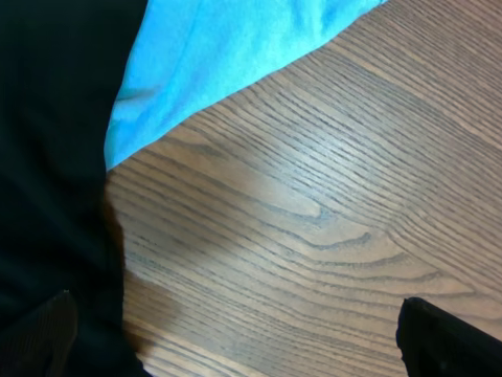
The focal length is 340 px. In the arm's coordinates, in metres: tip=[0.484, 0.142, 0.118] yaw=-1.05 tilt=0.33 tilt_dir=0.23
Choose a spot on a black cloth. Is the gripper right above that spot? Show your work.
Black cloth: at (15, 63)
Going straight down, the gripper lands at: (218, 214)
Error right in the image ~ -0.108 m
Error up in the image ~ 0.086 m
Image right, in the arm's axes = (cos(yaw), sin(yaw)) = (cos(-1.05), sin(-1.05)) = (0.498, -0.867)
Image up, in the arm's axes = (-sin(yaw), cos(yaw)) = (0.867, 0.498)
Move = error right * image right + error up * image up = -0.108 * (0.498, -0.867) + 0.086 * (0.867, 0.498) = (0.021, 0.136) m
New position = tip + move = (0.484, 0.142) + (0.021, 0.136) = (0.505, 0.278) m
Length of the move = sqrt(0.021**2 + 0.136**2) = 0.138 m
Lined up (within 0.02 m)? 0.138 >= 0.02, so no
